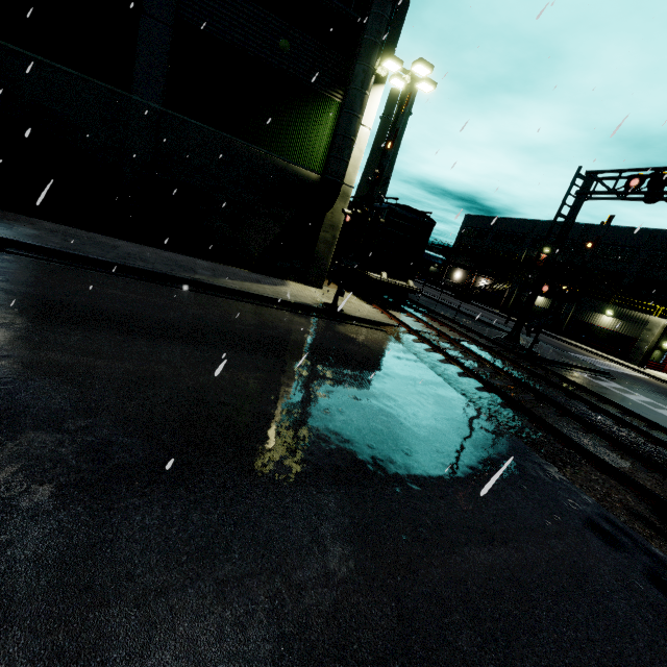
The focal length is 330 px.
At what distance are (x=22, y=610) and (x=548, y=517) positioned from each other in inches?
235

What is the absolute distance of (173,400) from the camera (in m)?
4.77

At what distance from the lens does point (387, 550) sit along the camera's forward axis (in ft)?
11.4

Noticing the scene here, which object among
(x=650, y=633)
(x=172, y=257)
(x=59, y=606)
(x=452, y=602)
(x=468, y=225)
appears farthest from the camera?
(x=468, y=225)

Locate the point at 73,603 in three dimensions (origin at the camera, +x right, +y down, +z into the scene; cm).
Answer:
(-178, 185, 228)

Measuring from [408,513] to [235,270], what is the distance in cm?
1244

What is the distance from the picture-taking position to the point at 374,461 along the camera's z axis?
4.90 meters

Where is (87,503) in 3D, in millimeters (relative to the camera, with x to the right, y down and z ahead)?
(-2191, 1515, 2965)

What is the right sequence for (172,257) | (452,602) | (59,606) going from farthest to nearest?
(172,257)
(452,602)
(59,606)

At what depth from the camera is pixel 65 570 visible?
96.2 inches

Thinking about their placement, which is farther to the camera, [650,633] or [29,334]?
[29,334]

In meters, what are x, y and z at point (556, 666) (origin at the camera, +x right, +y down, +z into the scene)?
(1.93, 2.89, 2.89)

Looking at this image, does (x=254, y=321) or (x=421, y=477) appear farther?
(x=254, y=321)

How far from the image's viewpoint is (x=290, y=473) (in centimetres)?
411

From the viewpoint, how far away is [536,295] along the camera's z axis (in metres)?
17.2

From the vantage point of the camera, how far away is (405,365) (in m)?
9.91

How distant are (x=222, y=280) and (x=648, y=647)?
1202 centimetres

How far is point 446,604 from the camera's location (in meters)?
3.12

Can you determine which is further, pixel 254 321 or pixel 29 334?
pixel 254 321

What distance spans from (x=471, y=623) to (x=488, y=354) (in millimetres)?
12705

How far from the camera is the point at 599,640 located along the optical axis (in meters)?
3.27

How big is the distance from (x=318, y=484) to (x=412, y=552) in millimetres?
1257

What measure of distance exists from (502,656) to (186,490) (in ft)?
10.6
